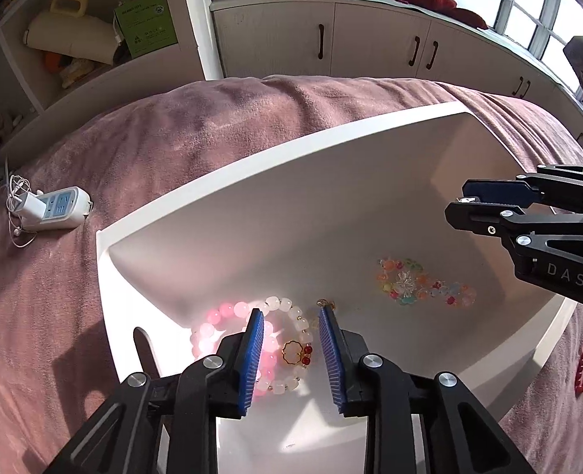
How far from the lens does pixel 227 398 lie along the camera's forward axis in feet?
0.208

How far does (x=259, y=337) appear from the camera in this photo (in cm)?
10.8

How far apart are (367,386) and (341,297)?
12.7cm

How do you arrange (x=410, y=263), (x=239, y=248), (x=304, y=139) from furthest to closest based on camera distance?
1. (x=410, y=263)
2. (x=239, y=248)
3. (x=304, y=139)

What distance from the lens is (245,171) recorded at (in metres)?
0.125

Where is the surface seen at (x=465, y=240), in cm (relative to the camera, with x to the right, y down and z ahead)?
(17.2, 0.1, 20.7)

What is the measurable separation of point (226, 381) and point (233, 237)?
3.93 inches

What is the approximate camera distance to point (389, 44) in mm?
630

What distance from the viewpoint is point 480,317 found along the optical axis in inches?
6.73

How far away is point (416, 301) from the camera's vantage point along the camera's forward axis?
0.604 feet

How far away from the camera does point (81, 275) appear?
0.650 ft

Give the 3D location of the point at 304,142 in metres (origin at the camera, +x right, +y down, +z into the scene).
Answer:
(0.007, -0.052, 0.133)

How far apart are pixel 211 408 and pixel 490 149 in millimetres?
242

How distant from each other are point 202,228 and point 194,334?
3.89 inches

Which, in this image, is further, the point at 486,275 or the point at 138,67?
the point at 138,67

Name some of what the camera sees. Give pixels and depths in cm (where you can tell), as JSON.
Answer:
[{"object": "pink bead bracelet", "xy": [220, 317]}, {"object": "white bead bracelet", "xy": [286, 305]}, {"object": "gold charm", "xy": [292, 352], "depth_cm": 17.4}, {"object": "multicoloured bead bracelet", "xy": [422, 284]}, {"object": "white box", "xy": [286, 149], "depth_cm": 13.1}]

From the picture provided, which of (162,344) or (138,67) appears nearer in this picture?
(162,344)

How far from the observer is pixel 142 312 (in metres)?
0.131
